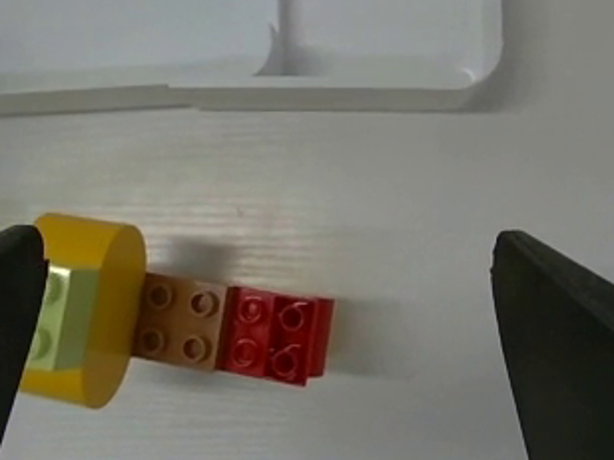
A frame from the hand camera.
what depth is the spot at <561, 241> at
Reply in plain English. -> The camera is 338 millimetres from the spot at <561, 241>.
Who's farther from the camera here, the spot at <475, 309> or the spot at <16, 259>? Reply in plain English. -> My answer is the spot at <475, 309>.
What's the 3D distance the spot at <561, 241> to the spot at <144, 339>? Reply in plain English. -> approx 178 millimetres
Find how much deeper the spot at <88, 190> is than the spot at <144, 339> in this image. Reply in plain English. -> My estimate is 75 millimetres.
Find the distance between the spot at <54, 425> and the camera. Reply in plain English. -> 358 millimetres.
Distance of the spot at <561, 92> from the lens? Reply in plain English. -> Roughly 342 millimetres.
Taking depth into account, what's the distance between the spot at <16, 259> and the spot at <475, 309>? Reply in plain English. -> Straight line: 238 millimetres.
